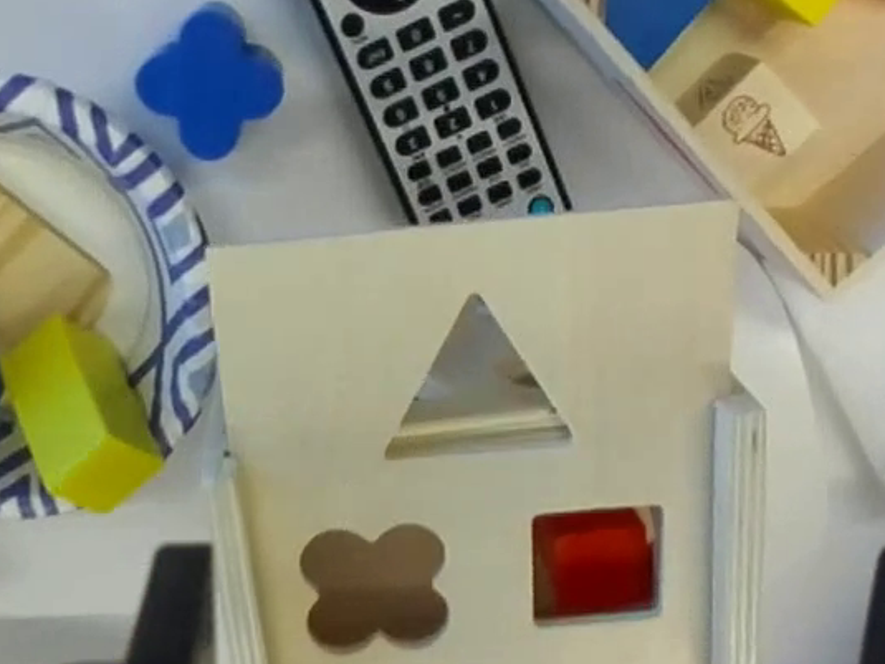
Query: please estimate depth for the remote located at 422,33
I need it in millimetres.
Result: It's about 366 mm away.
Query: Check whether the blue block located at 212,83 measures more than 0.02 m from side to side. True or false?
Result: True.
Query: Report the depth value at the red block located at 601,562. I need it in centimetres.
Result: It's 32.2 cm away.
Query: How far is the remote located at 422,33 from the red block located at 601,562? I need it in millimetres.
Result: Around 167 mm.
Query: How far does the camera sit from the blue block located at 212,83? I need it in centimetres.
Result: Looks like 35.3 cm.
